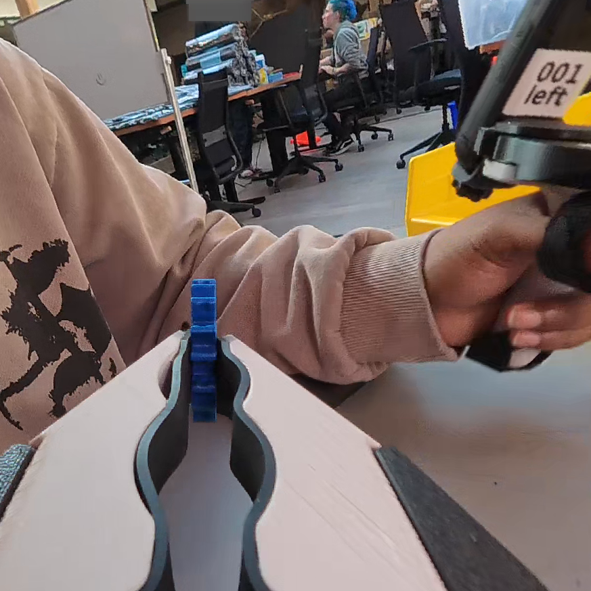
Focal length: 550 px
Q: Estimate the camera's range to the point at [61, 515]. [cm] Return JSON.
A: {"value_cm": 7.2}
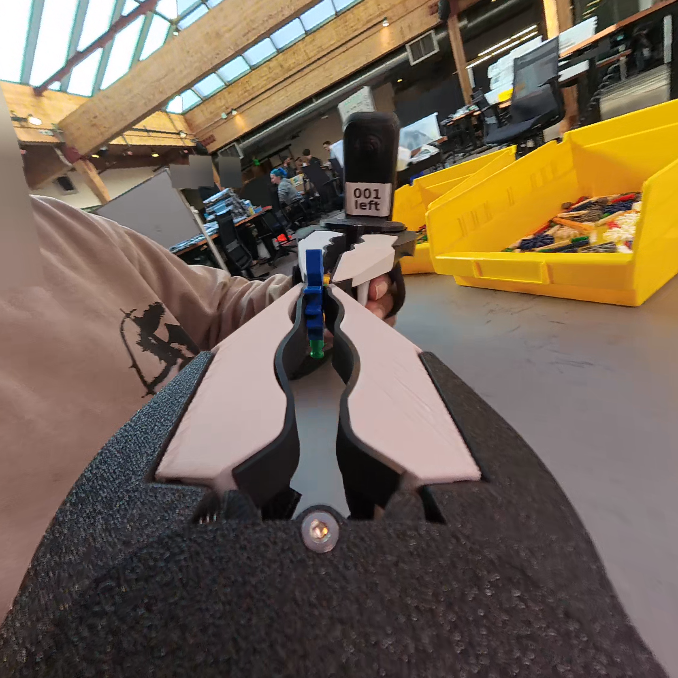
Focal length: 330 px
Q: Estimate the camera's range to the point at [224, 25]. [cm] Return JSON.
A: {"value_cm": 404.5}
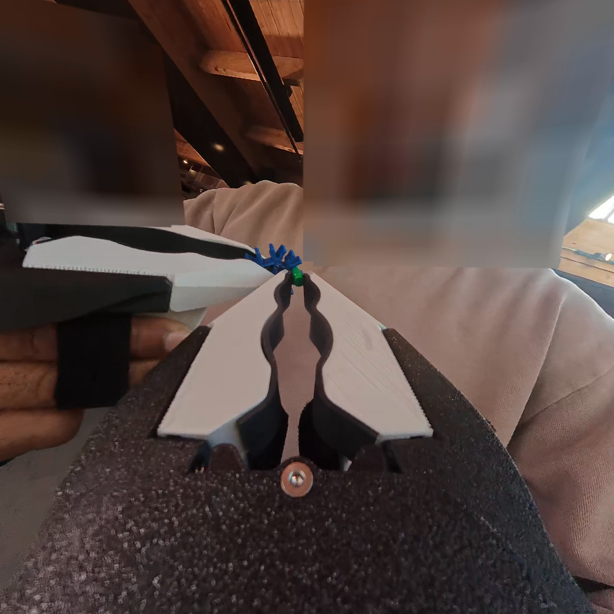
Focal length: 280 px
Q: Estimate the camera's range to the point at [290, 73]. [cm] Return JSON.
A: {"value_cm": 320.5}
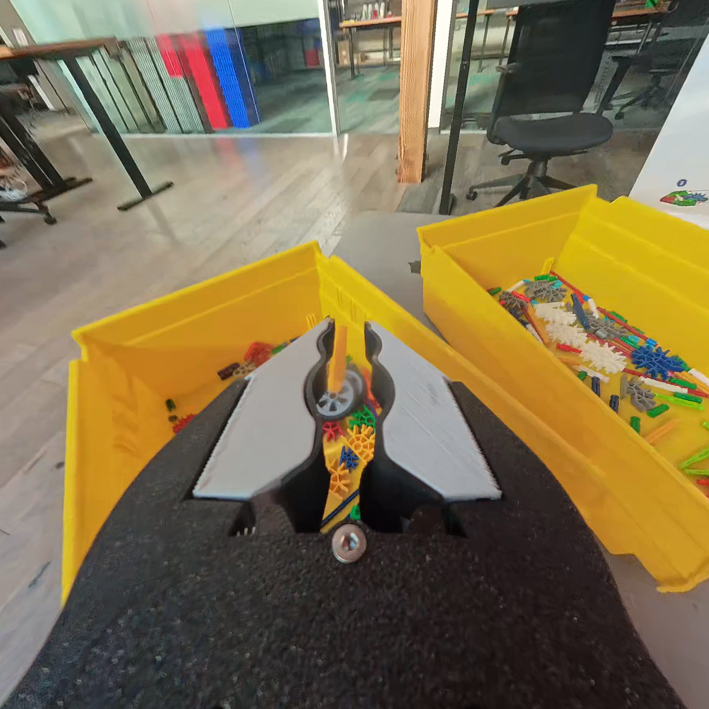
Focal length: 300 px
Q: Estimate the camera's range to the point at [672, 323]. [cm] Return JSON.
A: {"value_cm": 28.1}
